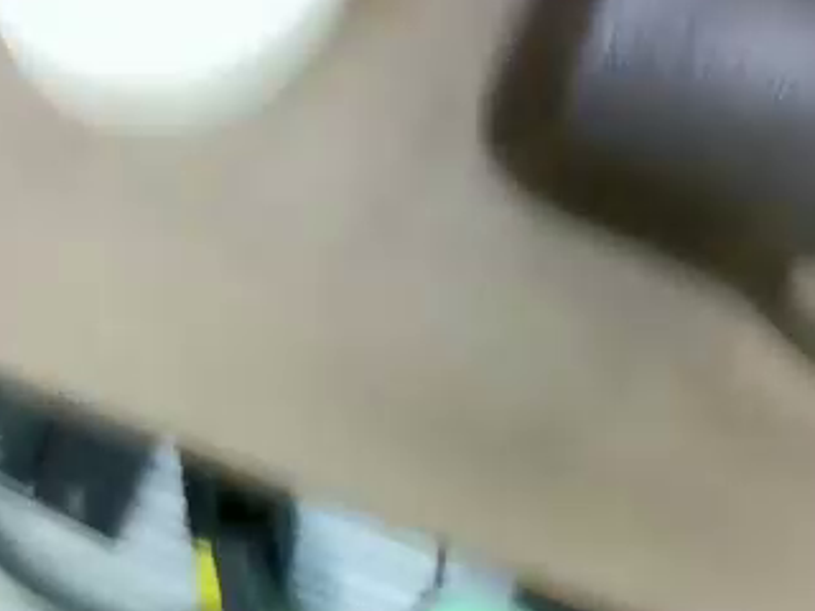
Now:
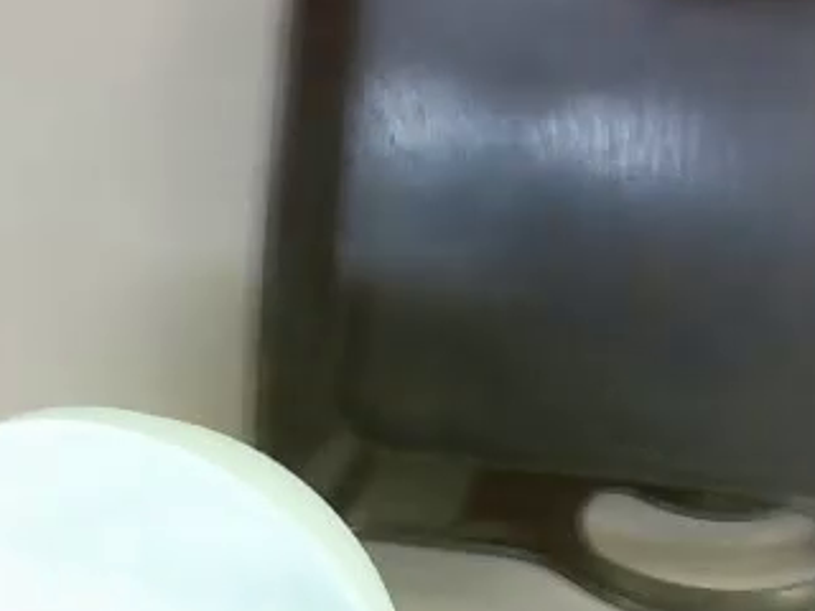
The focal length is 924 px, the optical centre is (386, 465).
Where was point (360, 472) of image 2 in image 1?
[587, 152]
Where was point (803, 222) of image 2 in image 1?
out of view
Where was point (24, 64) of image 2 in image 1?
out of view
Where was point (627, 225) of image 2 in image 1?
out of view
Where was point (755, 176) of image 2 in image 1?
out of view
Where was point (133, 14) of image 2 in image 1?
out of view
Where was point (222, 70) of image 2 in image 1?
out of view
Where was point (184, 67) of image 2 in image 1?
out of view
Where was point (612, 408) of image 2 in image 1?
out of view
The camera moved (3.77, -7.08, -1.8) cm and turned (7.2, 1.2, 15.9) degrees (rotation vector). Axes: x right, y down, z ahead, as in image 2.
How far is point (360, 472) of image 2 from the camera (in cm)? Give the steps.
Match in image 1: (587, 152)
Lens distortion: too large to triangulate
Estimated depth ~ 27.7 cm
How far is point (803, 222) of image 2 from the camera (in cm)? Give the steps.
Match in image 1: out of view, so can't triangulate
Estimated depth ~ 24.1 cm
